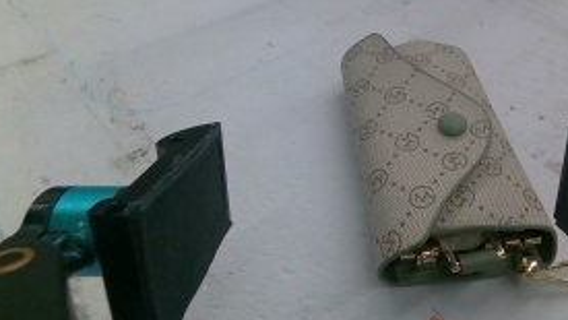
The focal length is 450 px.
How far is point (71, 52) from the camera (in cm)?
23.5
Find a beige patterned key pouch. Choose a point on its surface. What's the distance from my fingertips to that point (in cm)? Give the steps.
Where the fingertips would meet: pixel (394, 170), depth ≈ 11.2 cm
Beige patterned key pouch: pixel (457, 217), depth ≈ 14.1 cm
Forward = object depth − fingertip depth = 14.1 − 11.2 = 2.9 cm
Right of the fingertips ≈ 2.3 cm
Down from the fingertips ≈ 1.7 cm
Straight-line distance = √(forward² + right² + down²) = √(2.9² + 2.3² + 1.7²) = 4.1 cm
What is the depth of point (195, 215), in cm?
8.6
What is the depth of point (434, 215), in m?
0.137
